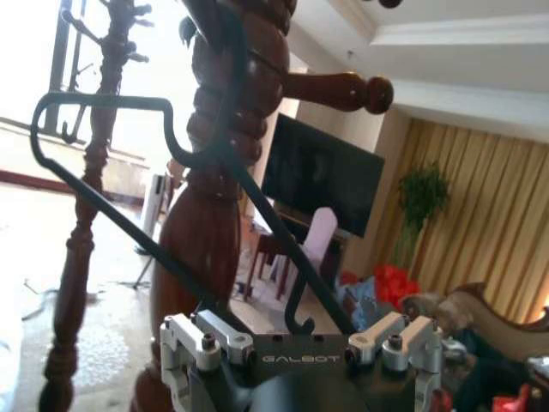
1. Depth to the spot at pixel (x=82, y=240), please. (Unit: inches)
approx. 36.9in
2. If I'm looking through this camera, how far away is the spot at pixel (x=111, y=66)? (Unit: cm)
approx. 88.9cm
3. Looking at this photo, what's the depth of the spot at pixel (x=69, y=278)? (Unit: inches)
approx. 36.9in
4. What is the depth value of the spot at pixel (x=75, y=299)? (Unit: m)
approx. 0.960m
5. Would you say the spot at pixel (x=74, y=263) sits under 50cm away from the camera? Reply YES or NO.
NO
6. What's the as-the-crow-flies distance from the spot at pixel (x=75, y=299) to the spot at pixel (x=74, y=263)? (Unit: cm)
approx. 10.0cm
